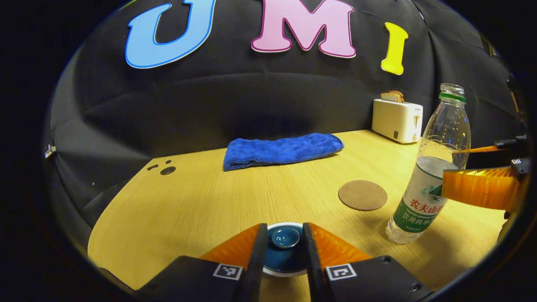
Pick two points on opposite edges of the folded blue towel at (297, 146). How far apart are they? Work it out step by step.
Physical span ≈ 33.9 cm
Edge pixels: (224, 155), (342, 142)
Span in pixels = √((342 − 224)² + (155 − 142)²) = 119 px
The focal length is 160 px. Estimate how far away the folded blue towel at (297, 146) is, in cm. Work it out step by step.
Depth = focal length × physical span / span in pixels = 160 × 33.9 / 119 = 45.6 cm
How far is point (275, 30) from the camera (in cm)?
34.8
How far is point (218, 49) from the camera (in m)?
0.34
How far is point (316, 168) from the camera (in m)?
0.38
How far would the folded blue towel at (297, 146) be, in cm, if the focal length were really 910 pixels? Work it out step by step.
Depth = focal length × physical span / span in pixels = 910 × 33.9 / 119 = 259.2 cm
